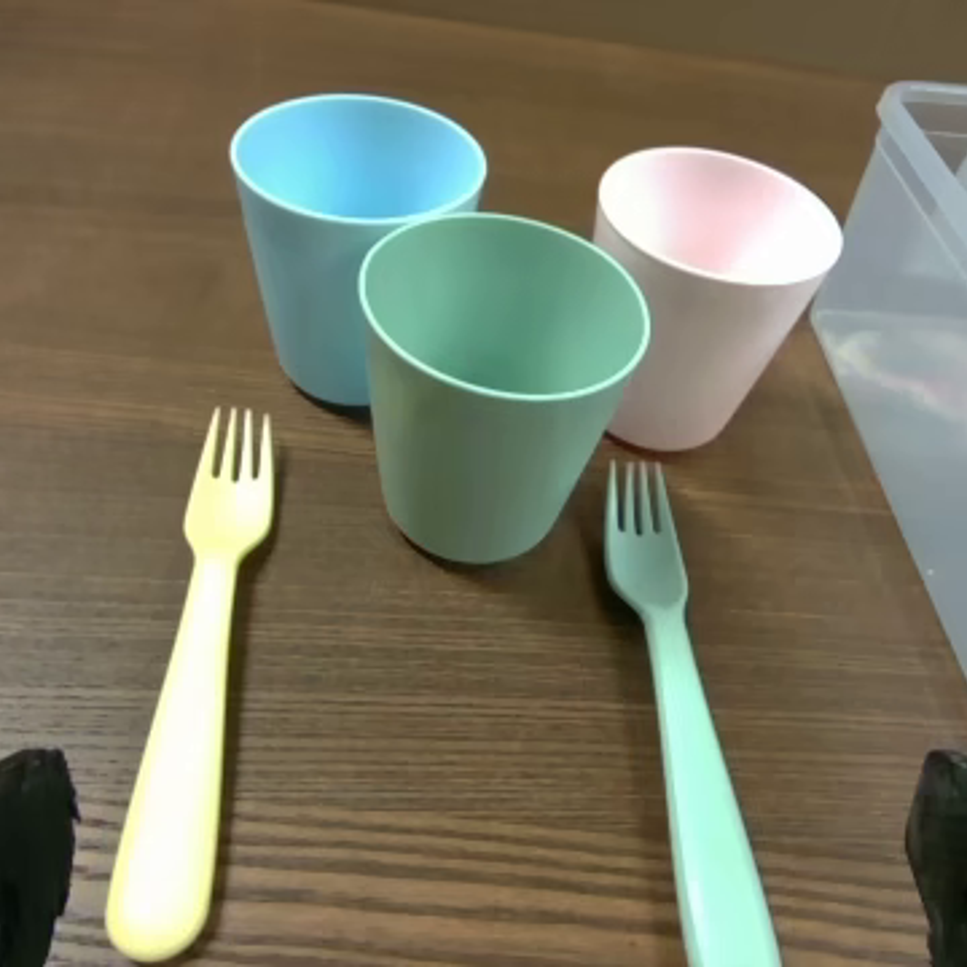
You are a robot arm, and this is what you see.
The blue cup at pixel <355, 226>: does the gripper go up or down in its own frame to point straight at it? Up.
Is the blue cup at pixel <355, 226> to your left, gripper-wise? yes
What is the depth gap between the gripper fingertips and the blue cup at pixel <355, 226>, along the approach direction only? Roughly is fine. Approximately 18cm.
